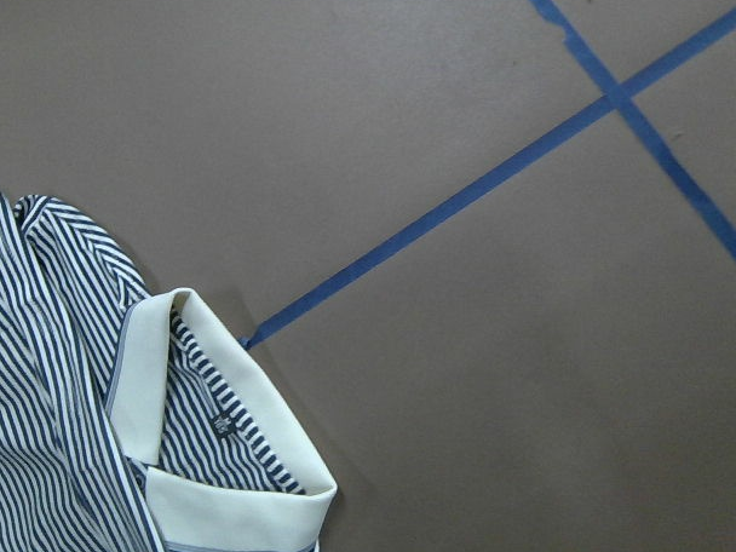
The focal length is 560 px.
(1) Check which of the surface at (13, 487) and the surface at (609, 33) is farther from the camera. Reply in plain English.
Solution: That's the surface at (13, 487).
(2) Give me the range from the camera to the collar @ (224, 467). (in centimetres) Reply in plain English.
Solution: Somewhere near 34.8 centimeters.
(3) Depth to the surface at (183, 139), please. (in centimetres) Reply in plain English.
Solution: I'd say 38.6 centimeters.
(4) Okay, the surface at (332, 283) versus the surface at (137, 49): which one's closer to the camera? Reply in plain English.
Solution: The surface at (332, 283) is in front.
